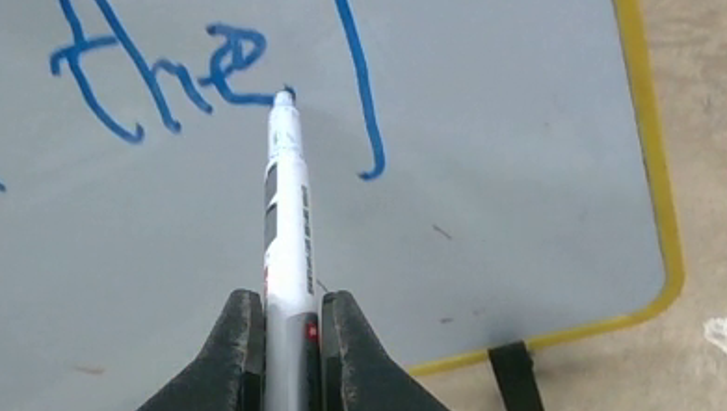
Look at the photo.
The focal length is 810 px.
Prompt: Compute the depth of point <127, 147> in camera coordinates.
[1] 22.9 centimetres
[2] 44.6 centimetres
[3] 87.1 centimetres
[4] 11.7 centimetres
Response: [1] 22.9 centimetres

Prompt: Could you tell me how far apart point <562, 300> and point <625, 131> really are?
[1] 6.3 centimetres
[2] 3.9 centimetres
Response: [1] 6.3 centimetres

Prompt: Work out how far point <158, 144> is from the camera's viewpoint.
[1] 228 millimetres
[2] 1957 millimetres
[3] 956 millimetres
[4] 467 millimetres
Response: [1] 228 millimetres

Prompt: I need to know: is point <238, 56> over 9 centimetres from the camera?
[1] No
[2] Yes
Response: [2] Yes

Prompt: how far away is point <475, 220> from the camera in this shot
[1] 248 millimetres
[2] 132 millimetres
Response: [1] 248 millimetres

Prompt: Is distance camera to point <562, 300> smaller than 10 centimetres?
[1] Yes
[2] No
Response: [2] No

